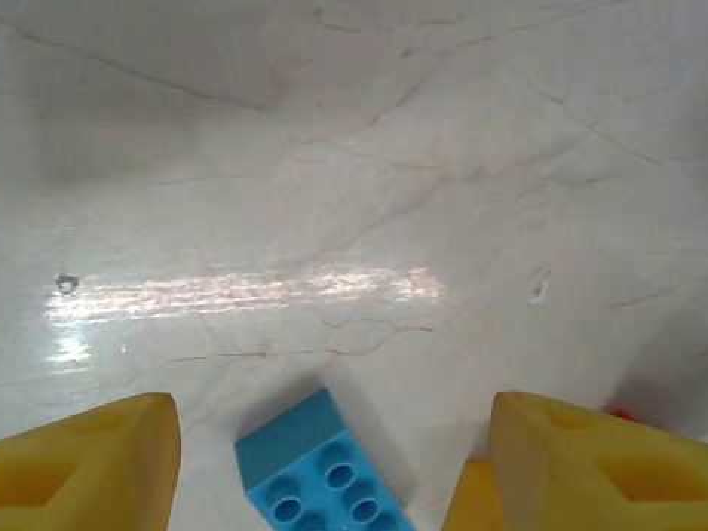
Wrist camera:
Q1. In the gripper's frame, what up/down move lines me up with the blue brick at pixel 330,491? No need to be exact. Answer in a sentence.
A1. It's 3 inches down in the gripper's frame.

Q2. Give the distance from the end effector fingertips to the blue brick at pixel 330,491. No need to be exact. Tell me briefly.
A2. 3 inches away.

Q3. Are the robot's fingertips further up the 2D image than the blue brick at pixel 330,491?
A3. Yes.

